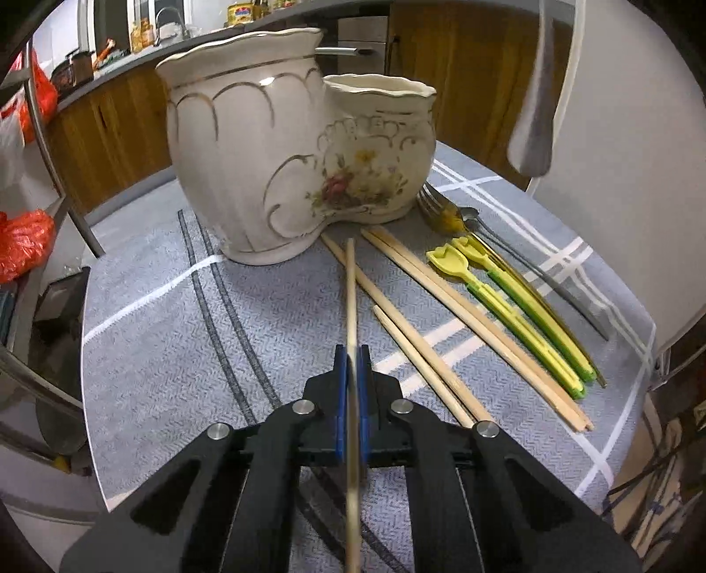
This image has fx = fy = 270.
The depth of the surface at (274, 225) is 139 millimeters.
The distance from the camera to the wooden chopstick at pixel (350, 290) minus the distance to the surface at (299, 152) comes out to 39 millimeters.
Comparing how far the cream double-pot holder at pixel (264, 146) and the surface at (390, 237) are from the camera, the farther is the surface at (390, 237).
As far as I can tell, the surface at (346, 481) is 94 millimeters from the camera.
In the comparison between the surface at (230, 156) and the surface at (560, 173), the closer to the camera is the surface at (230, 156).
The surface at (321, 299) is at a depth of 153 millimeters.
distance from the wooden chopstick at pixel (350, 290) to the cream double-pot holder at pixel (264, 146) is roughly 89 millimeters
